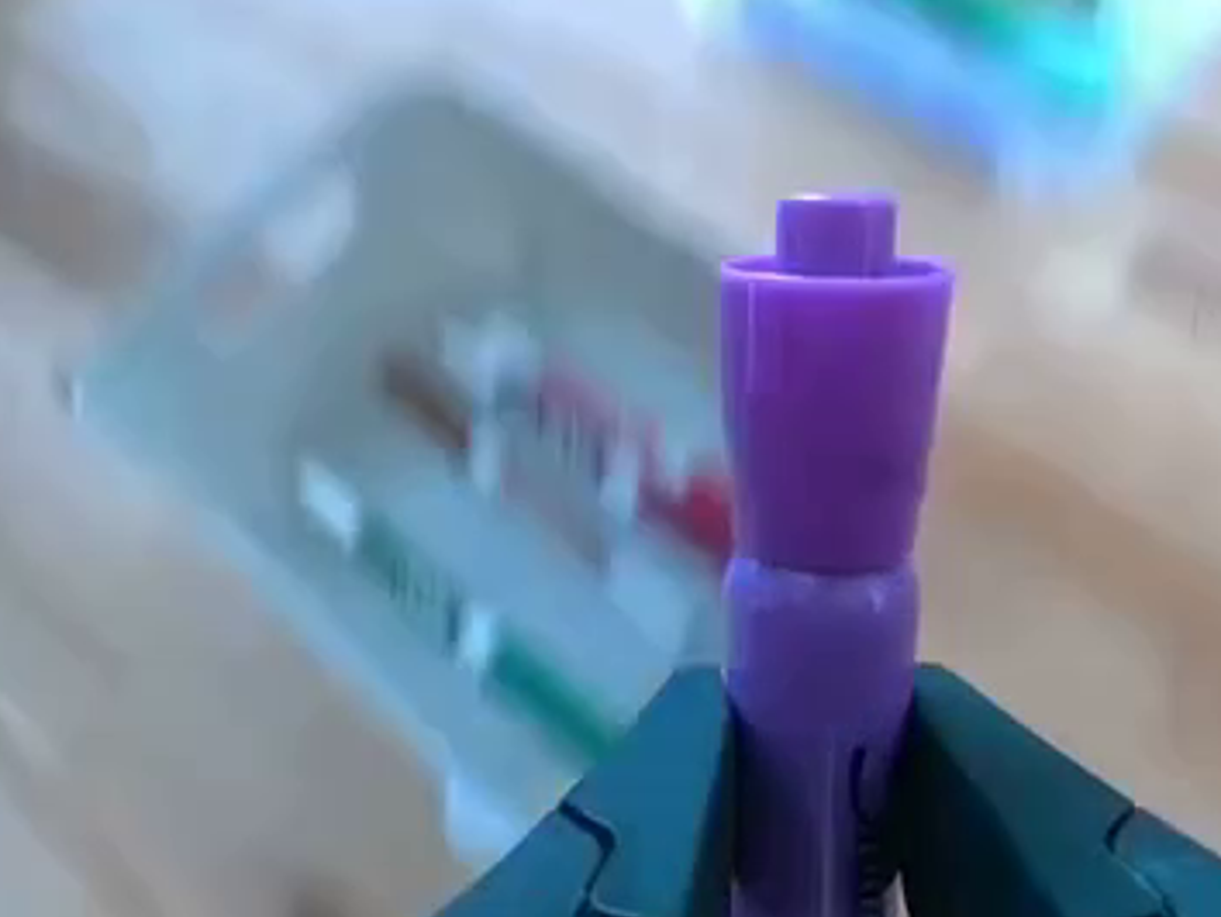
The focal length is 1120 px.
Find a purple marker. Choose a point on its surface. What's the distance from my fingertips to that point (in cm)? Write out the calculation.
Where the fingertips would meet: pixel (822, 710), depth ≈ 10.9 cm
Purple marker: pixel (822, 553), depth ≈ 8.8 cm
Forward = object depth − fingertip depth = 8.8 − 10.9 = -2.1 cm
Right of the fingertips ≈ -0.2 cm
Down from the fingertips ≈ -1.6 cm
Straight-line distance = √(forward² + right² + down²) = √((-2.1)² + (-0.2)² + (-1.6)²) = 2.6 cm
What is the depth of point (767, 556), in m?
0.090
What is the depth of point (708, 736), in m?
0.087
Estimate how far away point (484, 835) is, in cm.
30.7
